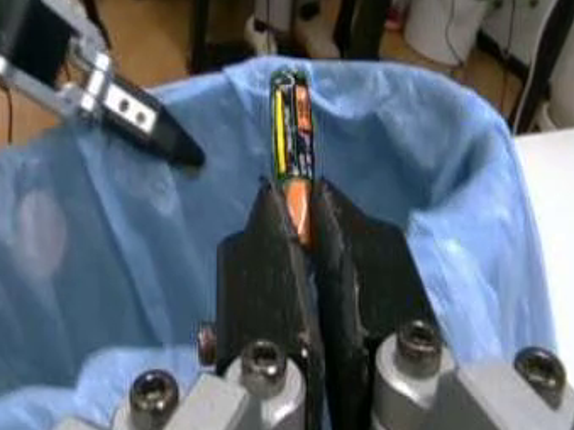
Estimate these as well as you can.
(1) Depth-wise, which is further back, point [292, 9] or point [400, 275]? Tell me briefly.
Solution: Point [292, 9] sits farther back.
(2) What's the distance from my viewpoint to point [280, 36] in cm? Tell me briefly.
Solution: Somewhere near 212.7 centimetres.
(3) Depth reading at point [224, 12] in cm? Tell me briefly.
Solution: It's 234.0 centimetres away.
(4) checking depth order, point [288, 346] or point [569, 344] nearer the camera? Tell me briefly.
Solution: It's point [288, 346].
